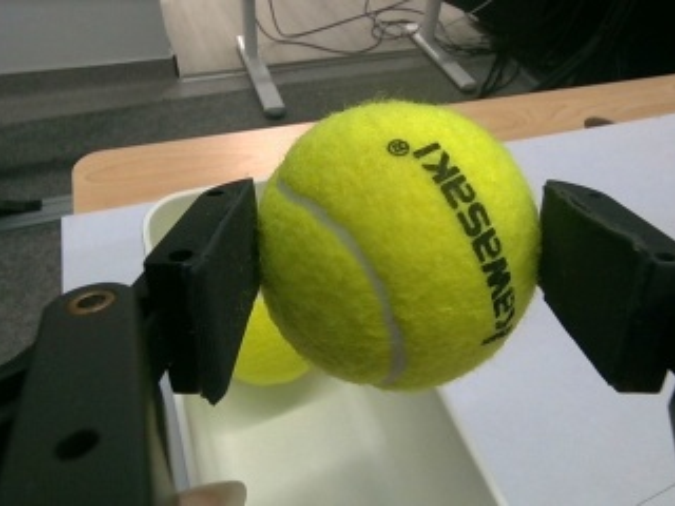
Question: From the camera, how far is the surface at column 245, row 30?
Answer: 173.7 cm

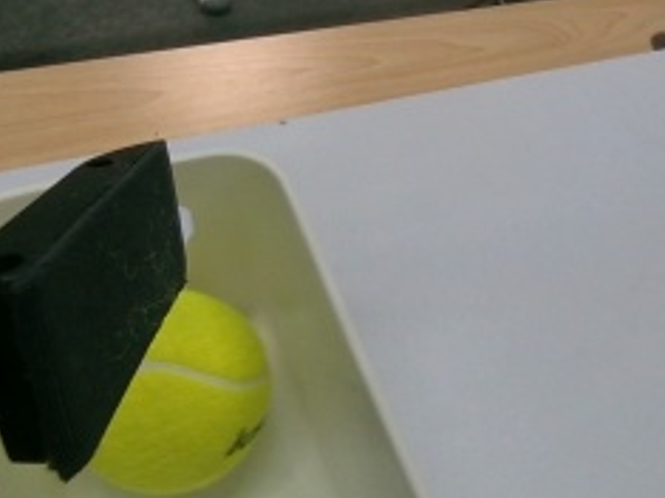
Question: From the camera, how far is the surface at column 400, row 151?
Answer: 34.6 cm

